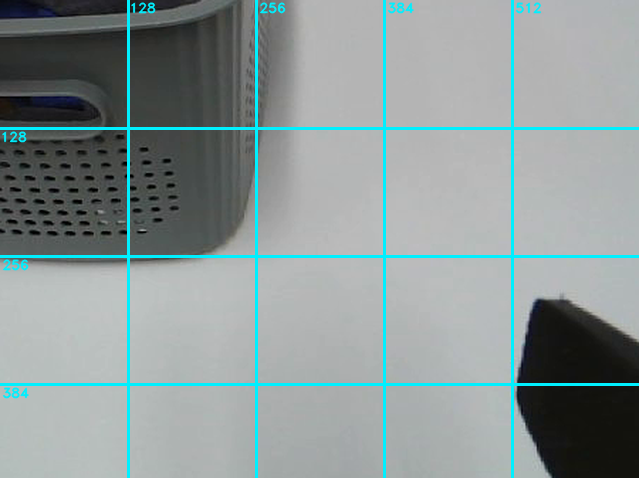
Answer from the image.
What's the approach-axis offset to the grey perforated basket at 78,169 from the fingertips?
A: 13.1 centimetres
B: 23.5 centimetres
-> B
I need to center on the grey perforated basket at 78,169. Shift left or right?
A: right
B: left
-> B
